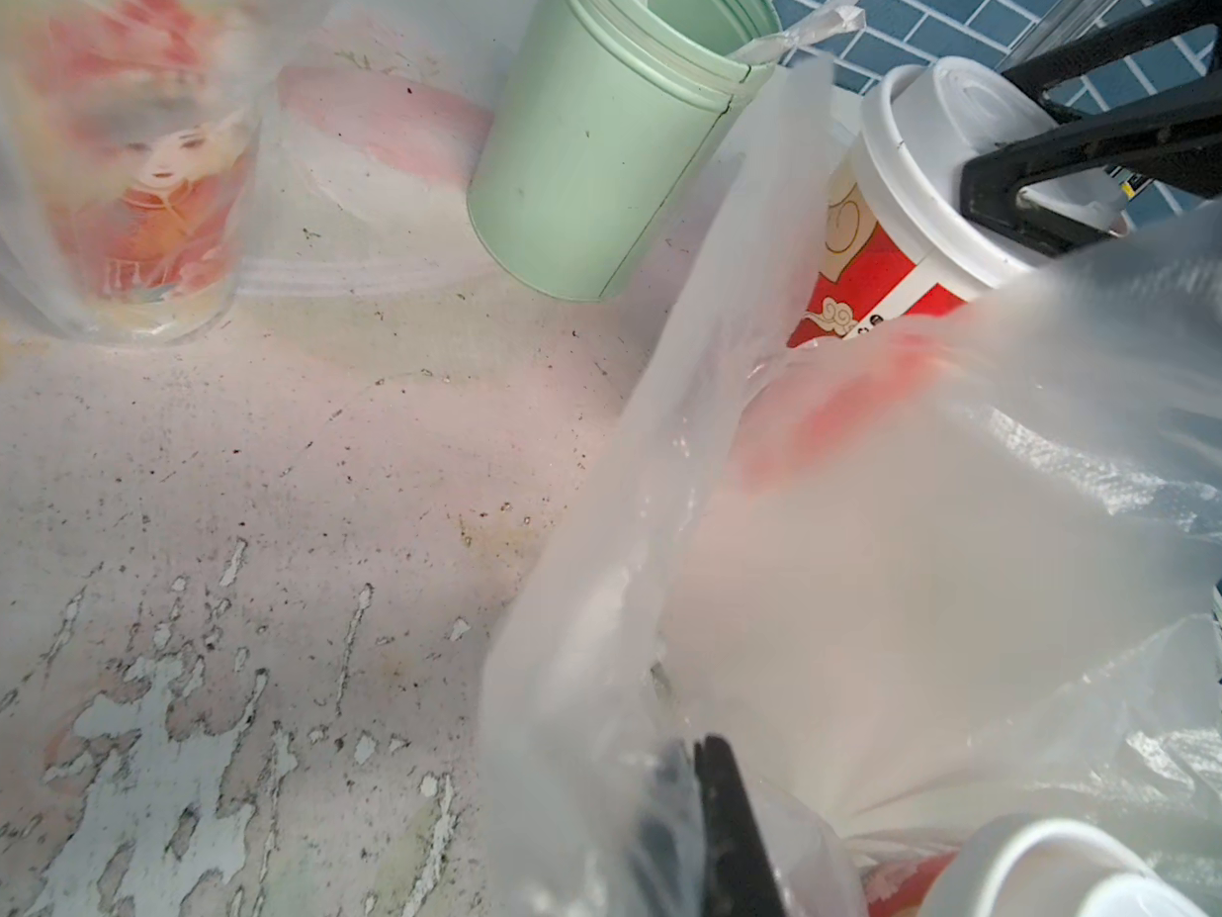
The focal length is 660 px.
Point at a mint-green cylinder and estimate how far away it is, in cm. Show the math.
Position in the image: (626, 91)
Edge pixels: (512, 65), (720, 140)
Size in the image = sqrt((720 - 512)^2 + (140 - 65)^2) = 221 px
True size: about 10.2 cm
Distance = focal length * true size / size in the image = 660 * 10.2 / 221 = 30.5 cm
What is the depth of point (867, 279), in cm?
20.5
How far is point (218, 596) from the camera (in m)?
0.230
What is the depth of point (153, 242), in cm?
21.3
